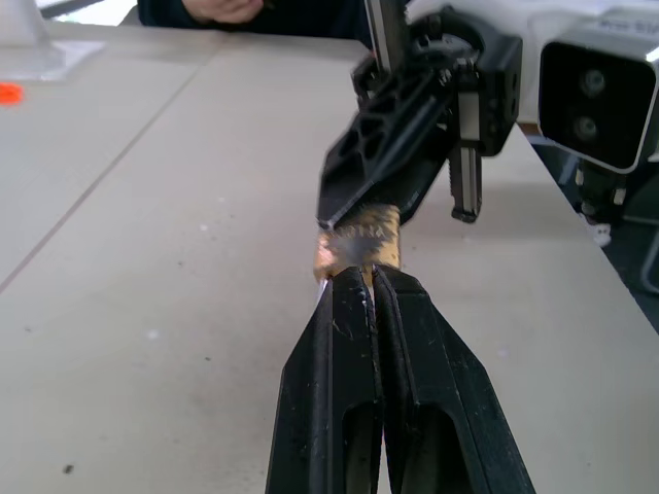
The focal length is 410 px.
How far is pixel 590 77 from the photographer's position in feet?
0.417

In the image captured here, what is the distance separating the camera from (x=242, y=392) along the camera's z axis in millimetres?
195

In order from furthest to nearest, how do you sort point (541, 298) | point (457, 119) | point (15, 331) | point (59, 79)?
1. point (59, 79)
2. point (541, 298)
3. point (15, 331)
4. point (457, 119)

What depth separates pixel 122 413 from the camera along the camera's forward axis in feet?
0.604

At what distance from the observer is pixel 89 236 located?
27.3 cm

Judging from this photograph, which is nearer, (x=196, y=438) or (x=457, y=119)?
(x=457, y=119)

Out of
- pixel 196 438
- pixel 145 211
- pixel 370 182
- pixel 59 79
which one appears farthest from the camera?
pixel 59 79

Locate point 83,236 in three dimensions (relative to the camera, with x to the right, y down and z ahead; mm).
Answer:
(-167, -8, 272)

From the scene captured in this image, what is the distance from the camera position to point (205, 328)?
0.221 m

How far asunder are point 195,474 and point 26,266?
178mm

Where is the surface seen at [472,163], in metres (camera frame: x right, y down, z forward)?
(0.057, -0.034, 0.161)

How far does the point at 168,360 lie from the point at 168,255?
0.080m

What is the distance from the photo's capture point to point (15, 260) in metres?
0.252

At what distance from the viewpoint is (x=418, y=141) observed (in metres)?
0.131

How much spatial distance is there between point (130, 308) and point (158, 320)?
20 millimetres

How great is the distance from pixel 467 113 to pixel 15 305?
0.836 feet

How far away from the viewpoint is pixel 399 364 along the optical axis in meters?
0.064

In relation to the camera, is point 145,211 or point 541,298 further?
point 145,211

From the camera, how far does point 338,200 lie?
0.399ft

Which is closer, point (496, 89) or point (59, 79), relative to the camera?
point (496, 89)

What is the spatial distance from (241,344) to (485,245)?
17.9 centimetres

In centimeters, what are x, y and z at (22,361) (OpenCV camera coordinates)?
(-15.4, 5.7, 20.1)

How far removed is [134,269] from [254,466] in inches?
5.72
